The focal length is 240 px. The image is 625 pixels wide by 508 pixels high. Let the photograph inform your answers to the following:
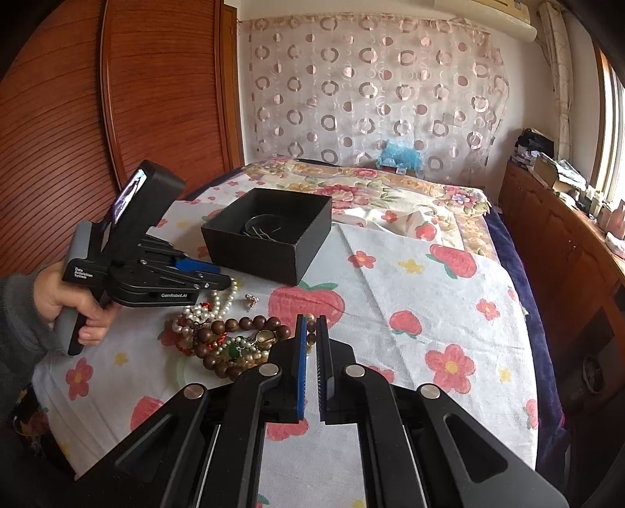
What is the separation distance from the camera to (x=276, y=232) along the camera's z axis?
13.40 inches

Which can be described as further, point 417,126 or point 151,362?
point 417,126

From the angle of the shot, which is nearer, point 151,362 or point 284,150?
point 151,362

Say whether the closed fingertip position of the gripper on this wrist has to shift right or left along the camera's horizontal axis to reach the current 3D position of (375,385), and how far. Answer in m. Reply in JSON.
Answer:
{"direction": "right", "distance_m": 0.020}

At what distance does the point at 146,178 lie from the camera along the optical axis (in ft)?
0.440

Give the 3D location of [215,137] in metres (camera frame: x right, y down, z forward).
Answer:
(-0.539, -0.706, 1.141)

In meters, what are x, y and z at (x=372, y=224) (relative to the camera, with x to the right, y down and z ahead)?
(0.198, -0.129, 0.764)

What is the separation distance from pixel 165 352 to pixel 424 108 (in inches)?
83.83

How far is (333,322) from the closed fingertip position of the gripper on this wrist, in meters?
0.103

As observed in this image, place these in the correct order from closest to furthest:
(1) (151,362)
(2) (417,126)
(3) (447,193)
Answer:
1. (1) (151,362)
2. (3) (447,193)
3. (2) (417,126)

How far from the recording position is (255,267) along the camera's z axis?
0.270 m

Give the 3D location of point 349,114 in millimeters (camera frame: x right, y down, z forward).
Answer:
(316, -1243, 1717)

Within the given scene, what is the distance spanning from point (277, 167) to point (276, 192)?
1119mm

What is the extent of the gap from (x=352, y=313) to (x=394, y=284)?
6.7 cm

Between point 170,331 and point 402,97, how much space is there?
6.854 feet

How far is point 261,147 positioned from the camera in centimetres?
214.9

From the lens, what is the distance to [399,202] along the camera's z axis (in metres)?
1.055

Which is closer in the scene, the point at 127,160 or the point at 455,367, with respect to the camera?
the point at 455,367

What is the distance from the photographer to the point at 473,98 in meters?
1.219

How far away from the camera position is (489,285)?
25.8 centimetres

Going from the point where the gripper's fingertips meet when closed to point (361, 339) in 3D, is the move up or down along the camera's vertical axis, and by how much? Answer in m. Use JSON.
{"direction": "down", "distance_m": 0.034}

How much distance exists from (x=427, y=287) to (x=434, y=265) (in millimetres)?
46

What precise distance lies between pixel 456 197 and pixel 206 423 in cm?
136.4

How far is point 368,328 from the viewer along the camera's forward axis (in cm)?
22.2

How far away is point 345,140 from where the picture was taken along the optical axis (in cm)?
188.0

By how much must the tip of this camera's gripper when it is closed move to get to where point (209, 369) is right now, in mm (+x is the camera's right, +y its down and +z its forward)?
(-86, 51, 45)

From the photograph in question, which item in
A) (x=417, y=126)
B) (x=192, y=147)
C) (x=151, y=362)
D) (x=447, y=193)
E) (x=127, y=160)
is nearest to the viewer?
(x=151, y=362)
